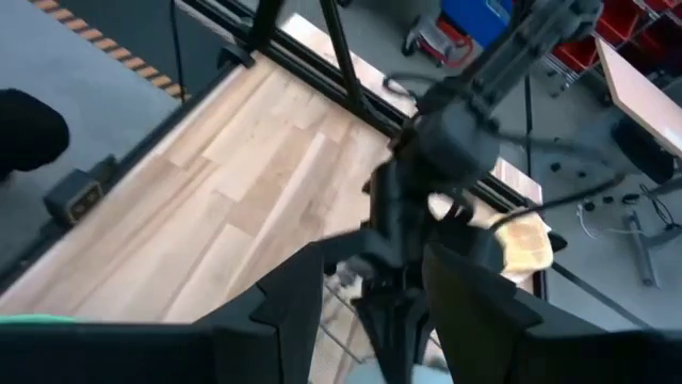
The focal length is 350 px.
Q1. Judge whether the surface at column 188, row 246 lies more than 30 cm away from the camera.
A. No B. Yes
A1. B

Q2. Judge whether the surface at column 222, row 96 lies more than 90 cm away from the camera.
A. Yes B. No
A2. B

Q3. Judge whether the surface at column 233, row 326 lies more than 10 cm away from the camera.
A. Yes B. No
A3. B

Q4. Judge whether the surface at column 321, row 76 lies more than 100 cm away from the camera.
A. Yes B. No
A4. B

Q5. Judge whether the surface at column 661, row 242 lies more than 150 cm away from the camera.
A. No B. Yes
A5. B

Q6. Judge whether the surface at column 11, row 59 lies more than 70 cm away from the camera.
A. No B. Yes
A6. B

